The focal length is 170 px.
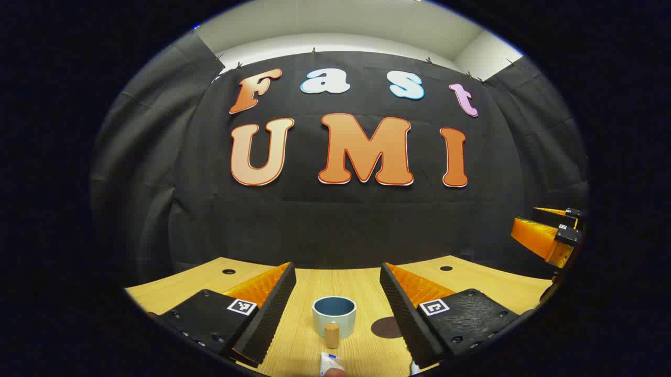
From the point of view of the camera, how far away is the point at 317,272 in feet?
1.947

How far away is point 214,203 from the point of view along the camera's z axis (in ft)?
2.082

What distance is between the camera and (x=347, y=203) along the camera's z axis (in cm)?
63.8

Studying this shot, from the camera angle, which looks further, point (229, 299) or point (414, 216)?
point (414, 216)

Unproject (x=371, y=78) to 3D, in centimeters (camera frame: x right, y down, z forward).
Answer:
(18.0, -65.0, 63.9)

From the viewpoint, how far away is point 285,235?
0.636 m

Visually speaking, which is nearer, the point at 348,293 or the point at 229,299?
the point at 229,299

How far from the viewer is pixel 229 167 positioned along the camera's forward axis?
2.080 ft

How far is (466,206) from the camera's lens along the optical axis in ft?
2.049

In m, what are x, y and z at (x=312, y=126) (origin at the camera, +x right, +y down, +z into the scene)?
(-0.093, -0.312, 0.635)

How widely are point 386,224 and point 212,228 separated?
795mm

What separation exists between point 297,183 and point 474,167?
0.855 meters

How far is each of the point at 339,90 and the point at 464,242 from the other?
3.345 ft

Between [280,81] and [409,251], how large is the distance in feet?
3.599

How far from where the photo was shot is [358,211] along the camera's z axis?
638 millimetres

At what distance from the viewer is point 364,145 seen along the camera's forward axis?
0.630 metres

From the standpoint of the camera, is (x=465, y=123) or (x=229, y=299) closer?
(x=229, y=299)

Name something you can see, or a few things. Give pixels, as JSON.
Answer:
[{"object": "dark round coaster", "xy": [386, 327]}, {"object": "toothpaste", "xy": [331, 362]}, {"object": "cork-coloured cap", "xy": [332, 335]}]
